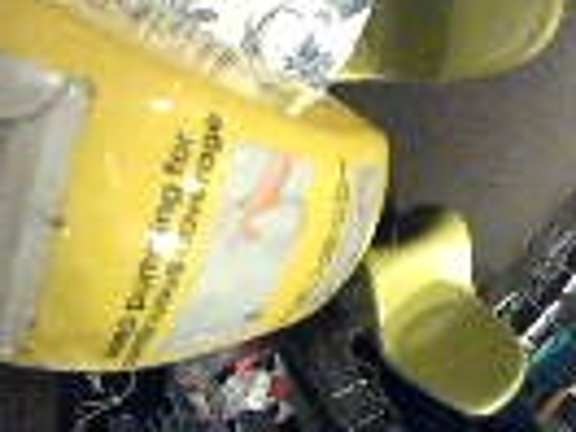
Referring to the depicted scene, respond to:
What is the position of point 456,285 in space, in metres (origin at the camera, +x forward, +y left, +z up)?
(1.344, -0.695, -0.329)

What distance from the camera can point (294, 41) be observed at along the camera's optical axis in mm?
350

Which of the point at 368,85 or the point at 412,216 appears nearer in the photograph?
the point at 368,85

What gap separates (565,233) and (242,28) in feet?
12.352

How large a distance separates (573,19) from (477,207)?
73.19 inches

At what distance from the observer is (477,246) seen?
2.362 meters

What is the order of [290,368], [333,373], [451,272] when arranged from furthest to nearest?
1. [333,373]
2. [451,272]
3. [290,368]

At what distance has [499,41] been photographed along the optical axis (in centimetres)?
53.5

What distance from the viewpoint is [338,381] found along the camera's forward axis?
1.837 m

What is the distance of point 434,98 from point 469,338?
45.30 inches

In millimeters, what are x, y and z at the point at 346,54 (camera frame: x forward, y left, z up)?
(384, -78, 204)

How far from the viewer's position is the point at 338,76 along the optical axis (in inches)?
29.26

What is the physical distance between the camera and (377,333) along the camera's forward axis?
123.4 centimetres

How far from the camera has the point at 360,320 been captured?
1.475 meters

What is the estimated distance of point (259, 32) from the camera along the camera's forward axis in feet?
1.085

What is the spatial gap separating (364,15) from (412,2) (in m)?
0.390

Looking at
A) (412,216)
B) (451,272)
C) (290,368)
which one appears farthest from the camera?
(412,216)

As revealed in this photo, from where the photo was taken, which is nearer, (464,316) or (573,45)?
(464,316)

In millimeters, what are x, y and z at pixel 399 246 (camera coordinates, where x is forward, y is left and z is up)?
(1280, -427, -133)

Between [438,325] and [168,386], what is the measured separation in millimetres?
1047

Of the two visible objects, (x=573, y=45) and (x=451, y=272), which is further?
(x=573, y=45)

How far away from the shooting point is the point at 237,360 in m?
1.288

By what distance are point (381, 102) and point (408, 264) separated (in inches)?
28.93
